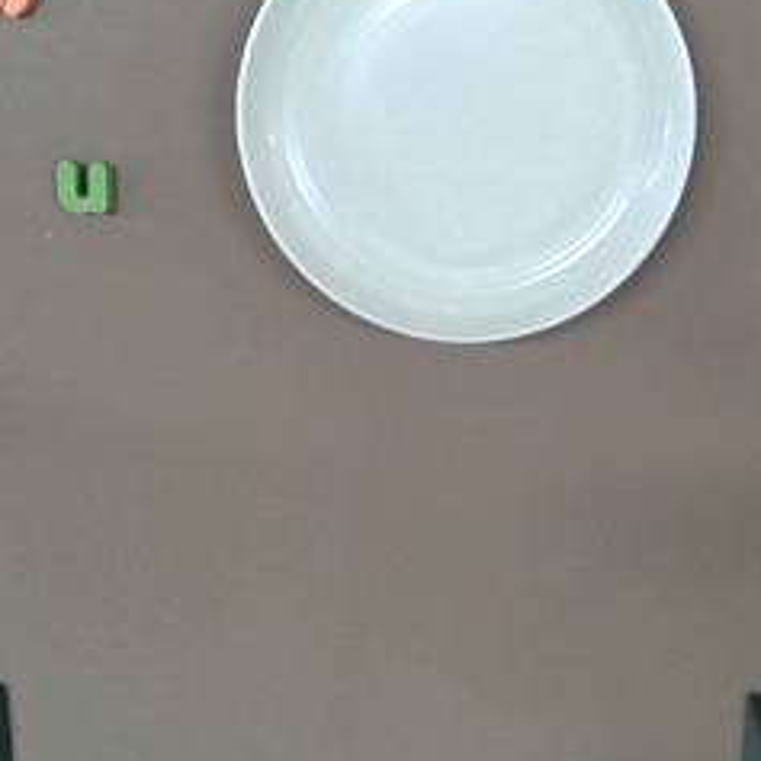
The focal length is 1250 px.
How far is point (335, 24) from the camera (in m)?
0.545
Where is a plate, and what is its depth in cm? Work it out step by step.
Location: (467, 101)
Edges: (239, 113), (695, 113)
Size in pixels = 695 - 239 = 456 px
Actual size ≈ 19.8 cm
Depth = focal length · actual size / size in pixels = 1250 · 19.8 / 456 = 54.3 cm
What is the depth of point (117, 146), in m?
0.572
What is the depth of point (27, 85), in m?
0.568
